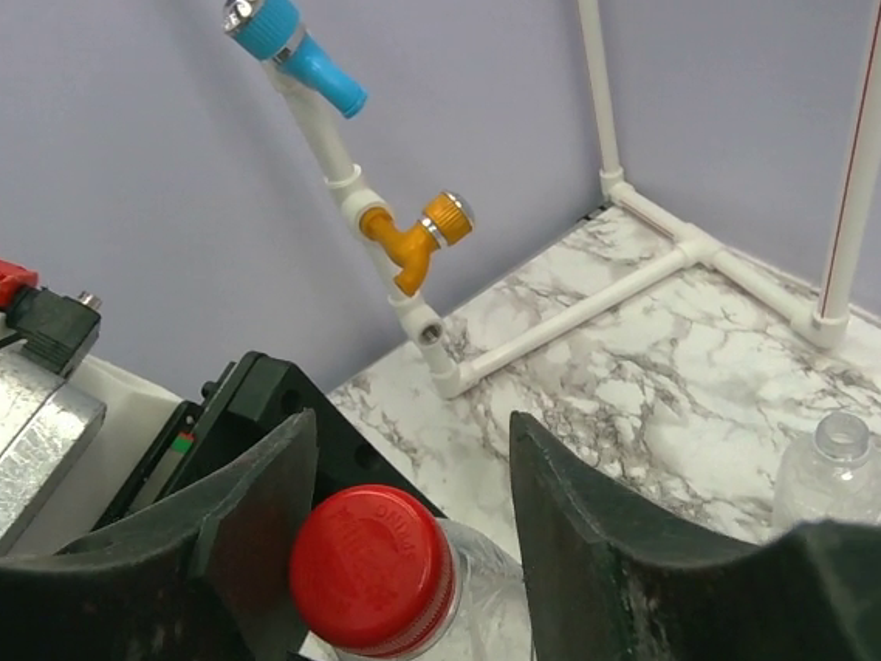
Estimate the camera-relative 3D coordinates of the plain bottle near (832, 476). Units: centimetres. Axes: x right, y down, z forward.
=> (25.1, 8.2, 38.4)
